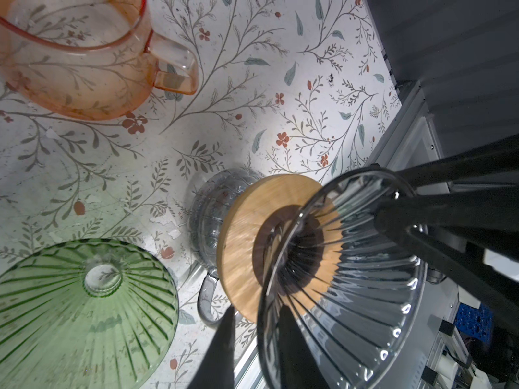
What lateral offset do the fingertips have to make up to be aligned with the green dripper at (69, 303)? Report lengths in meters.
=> left by 0.14 metres
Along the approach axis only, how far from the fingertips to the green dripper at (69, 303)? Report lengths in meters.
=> approximately 0.05 metres
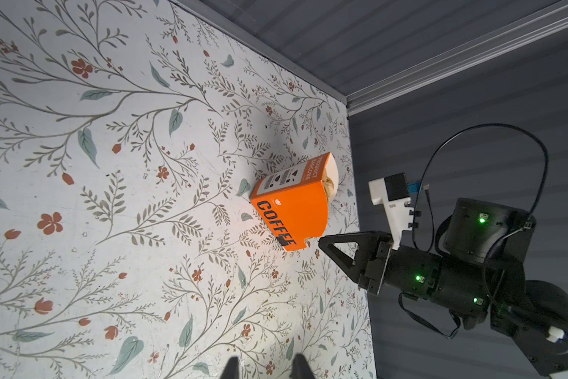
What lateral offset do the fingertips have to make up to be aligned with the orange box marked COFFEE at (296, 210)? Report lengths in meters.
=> right by 0.05 metres
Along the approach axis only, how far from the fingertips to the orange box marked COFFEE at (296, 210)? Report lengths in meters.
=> approximately 0.25 metres
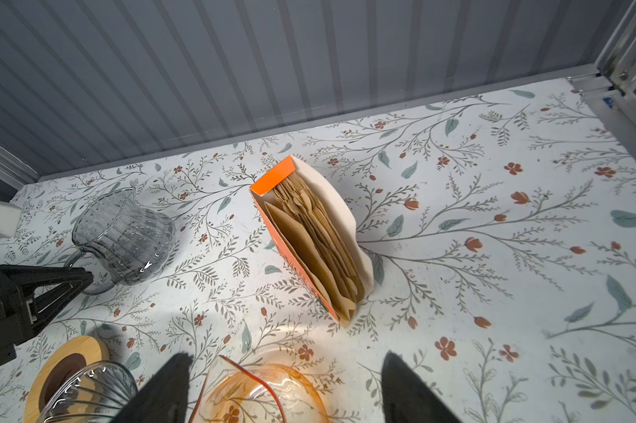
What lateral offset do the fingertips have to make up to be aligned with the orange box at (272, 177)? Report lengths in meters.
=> left by 0.01 metres
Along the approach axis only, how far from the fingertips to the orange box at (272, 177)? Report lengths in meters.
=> approximately 0.18 metres
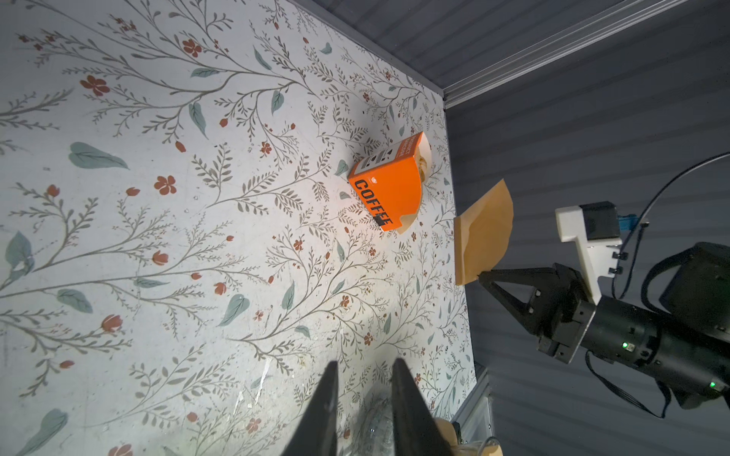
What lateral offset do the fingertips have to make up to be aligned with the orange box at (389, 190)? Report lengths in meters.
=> right by 0.04 metres
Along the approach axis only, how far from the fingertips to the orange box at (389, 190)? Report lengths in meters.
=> approximately 0.29 metres
